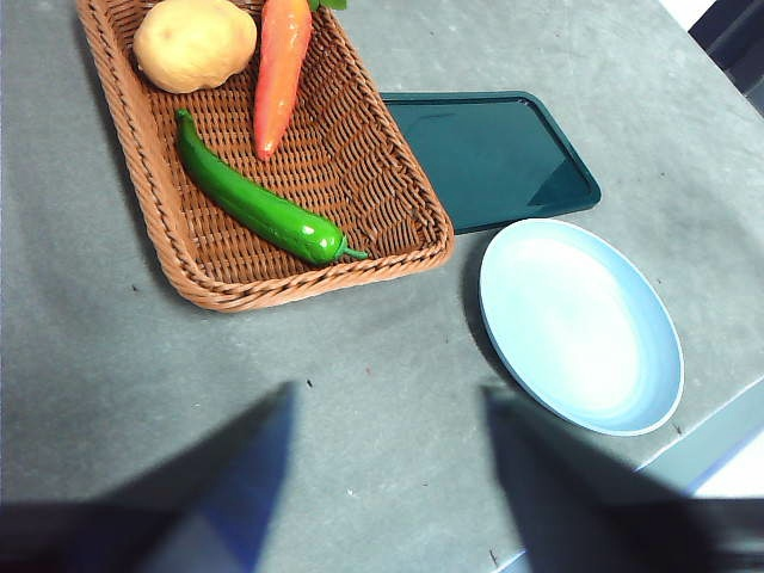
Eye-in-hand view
In the camera picture, the jaws need to travel toward the potato by going up.
In the camera picture, the jaws need to travel toward the carrot by going up.
To center the wicker basket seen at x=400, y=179 on the tool axis, the gripper moves 0.3 in right and 0.3 in up.
The gap between the jaw tips and the green pepper is about 10.1 in.
